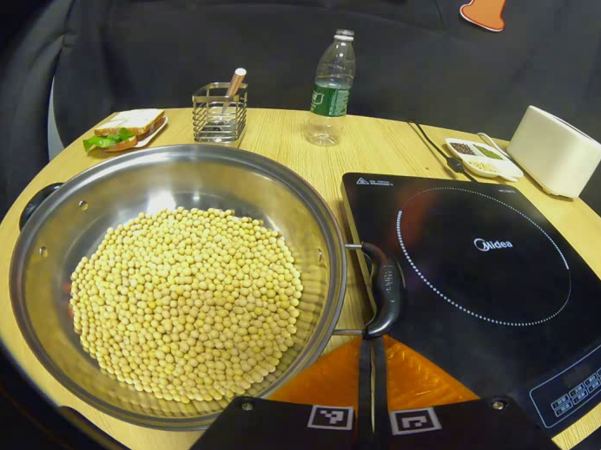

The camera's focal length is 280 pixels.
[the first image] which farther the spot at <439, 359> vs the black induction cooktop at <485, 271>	The black induction cooktop at <485, 271>.
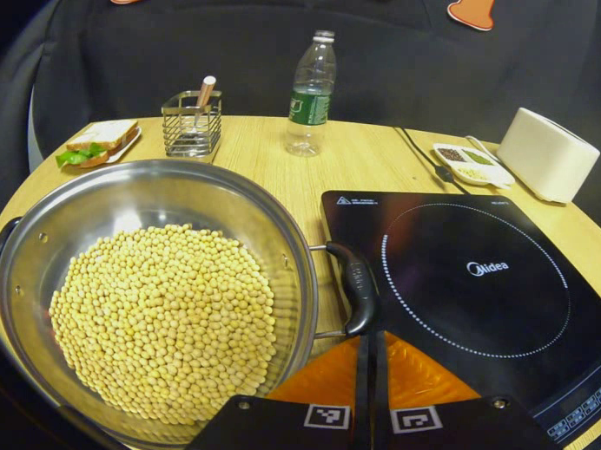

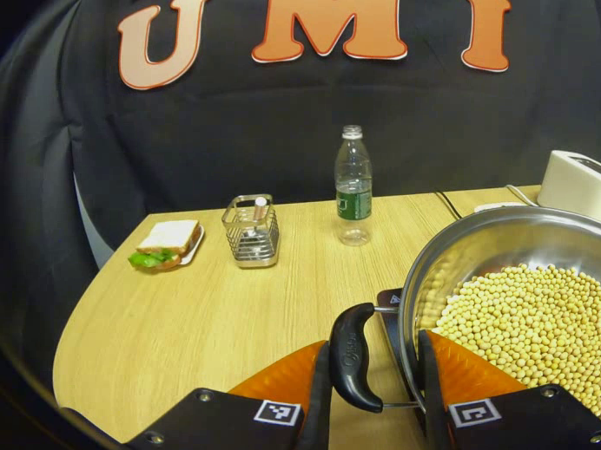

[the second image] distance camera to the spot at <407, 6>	17 inches.
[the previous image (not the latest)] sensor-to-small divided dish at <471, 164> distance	17 inches.
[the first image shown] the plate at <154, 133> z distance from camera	17 inches.
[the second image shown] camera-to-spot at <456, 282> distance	8 inches.
